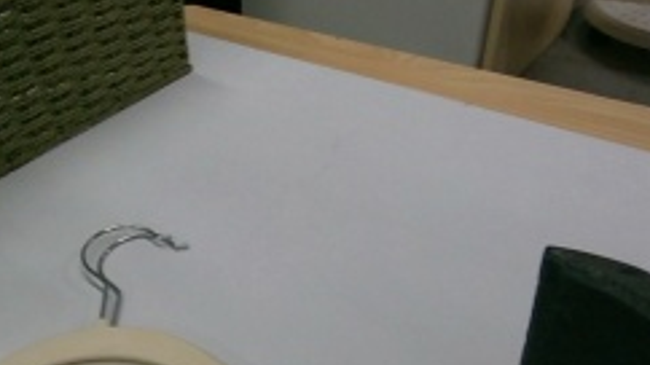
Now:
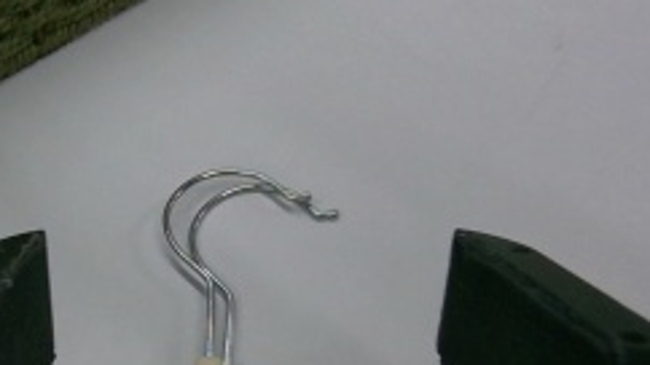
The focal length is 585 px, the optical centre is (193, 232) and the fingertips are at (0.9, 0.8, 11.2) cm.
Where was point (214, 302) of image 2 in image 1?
[107, 294]
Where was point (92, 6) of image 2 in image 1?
[46, 137]
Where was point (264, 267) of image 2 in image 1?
[142, 276]
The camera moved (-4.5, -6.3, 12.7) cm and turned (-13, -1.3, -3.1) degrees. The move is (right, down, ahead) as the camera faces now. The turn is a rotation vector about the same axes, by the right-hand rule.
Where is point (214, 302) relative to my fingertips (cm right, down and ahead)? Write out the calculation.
Same point in image 1: (107, 294)
Lens distortion: small
Without the rotation = (107, 294) rotated by (13, 1.3, 3.1) degrees = (121, 156)
Disparity in y = 156 - 302 = -146 px
Pixels from centre = 156 - 232 = -76 px
Depth = (focal length * move down - pixels from centre * move ahead) / disparity = (585 * (-6.3) - (-76) * 12.7) / (-146) = (-3685.5 - (-965.2)) / (-146) = -2720.3 / (-146) = 18.6 cm
Right of the camera = (x - centre x) * depth / focal length = (214 - 193) * 18.6 / 585 = 0.7 cm
Down from the camera = (y - centre y) * depth / focal length = (302 - 232) * 18.6 / 585 = 2.2 cm
From the fingertips = (right, down, depth) - fingertips = (0.7, 2.2, 18.6) - (0.9, 0.8, 11.2) = (-0.2, 1.4, 7.4) cm
Would the fingertips close on that exact spot? no
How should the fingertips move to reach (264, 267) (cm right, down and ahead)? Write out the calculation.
Same point in image 1: (142, 276)
Lens distortion: small
Without the rotation = (142, 276) rotated by (13, 1.3, 3.1) degrees = (156, 140)
Disparity in y = 140 - 267 = -127 px
Pixels from centre = 140 - 232 = -92 px
Depth = (focal length * move down - pixels from centre * move ahead) / disparity = (585 * (-6.3) - (-92) * 12.7) / (-127) = (-3685.5 - (-1168.4)) / (-127) = -2517.1 / (-127) = 19.8 cm
Right of the camera = (x - centre x) * depth / focal length = (264 - 193) * 19.8 / 585 = 2.4 cm
Down from the camera = (y - centre y) * depth / focal length = (267 - 232) * 19.8 / 585 = 1.2 cm
From the fingertips = (right, down, depth) - fingertips = (2.4, 1.2, 19.8) - (0.9, 0.8, 11.2) = (1.5, 0.4, 8.6) cm
Would the fingertips close on that exact spot? no
